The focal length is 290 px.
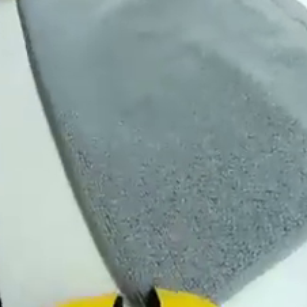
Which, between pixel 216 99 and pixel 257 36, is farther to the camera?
pixel 257 36

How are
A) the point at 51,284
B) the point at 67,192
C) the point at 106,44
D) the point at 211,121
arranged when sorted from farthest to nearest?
the point at 106,44 > the point at 211,121 > the point at 67,192 > the point at 51,284

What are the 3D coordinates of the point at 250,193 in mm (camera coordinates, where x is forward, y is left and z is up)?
(158, -56, -23)

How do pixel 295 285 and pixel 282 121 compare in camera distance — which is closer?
pixel 295 285

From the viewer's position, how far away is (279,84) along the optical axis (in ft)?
0.711

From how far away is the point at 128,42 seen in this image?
216mm

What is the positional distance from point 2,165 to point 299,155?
189 millimetres

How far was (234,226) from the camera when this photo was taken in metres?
0.147

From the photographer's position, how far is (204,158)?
167 millimetres

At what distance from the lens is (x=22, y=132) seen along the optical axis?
160mm

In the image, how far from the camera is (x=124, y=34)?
221mm

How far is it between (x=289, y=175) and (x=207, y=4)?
20.2 centimetres

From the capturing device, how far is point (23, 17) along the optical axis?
228 millimetres

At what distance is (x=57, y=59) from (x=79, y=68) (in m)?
0.021

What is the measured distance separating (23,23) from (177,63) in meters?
0.144

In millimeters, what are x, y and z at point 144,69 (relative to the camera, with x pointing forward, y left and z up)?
(200, 6, 60)

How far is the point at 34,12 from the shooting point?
233mm
